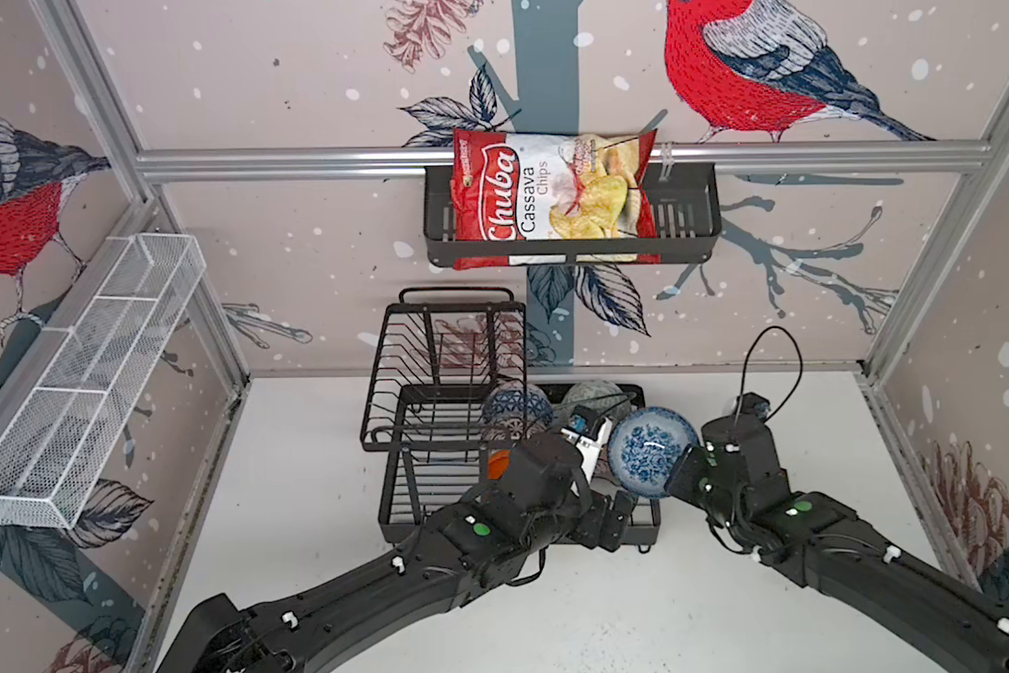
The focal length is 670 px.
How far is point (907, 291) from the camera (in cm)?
115.7
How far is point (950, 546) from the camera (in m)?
1.065
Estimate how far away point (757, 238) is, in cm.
110.4
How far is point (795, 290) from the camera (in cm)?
117.7
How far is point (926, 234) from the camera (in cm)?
108.5
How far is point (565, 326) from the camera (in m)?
1.233
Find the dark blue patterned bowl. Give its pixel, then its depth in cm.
(518, 407), 114.0 cm
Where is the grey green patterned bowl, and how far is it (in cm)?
(594, 394), 112.9 cm
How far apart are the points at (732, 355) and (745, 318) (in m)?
0.083
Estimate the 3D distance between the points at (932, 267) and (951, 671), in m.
0.822
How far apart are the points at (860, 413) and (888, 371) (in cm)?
13.1
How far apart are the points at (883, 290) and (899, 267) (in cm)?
5.2
